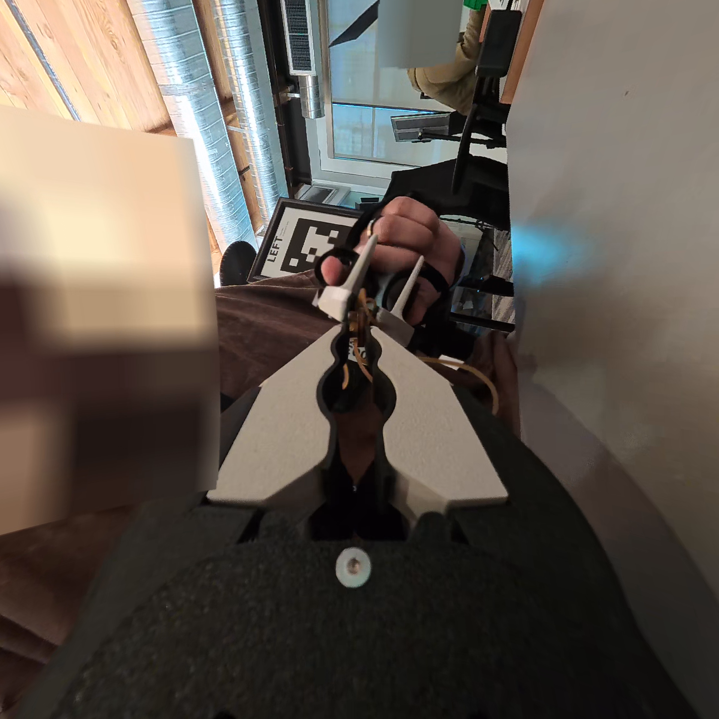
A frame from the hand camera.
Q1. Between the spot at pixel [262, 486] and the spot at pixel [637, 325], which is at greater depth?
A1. The spot at pixel [637, 325]

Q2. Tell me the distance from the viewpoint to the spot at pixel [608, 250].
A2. Roughly 127mm

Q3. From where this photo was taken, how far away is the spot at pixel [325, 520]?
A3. Roughly 264mm

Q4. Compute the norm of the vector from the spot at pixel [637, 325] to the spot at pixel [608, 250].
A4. Roughly 46mm

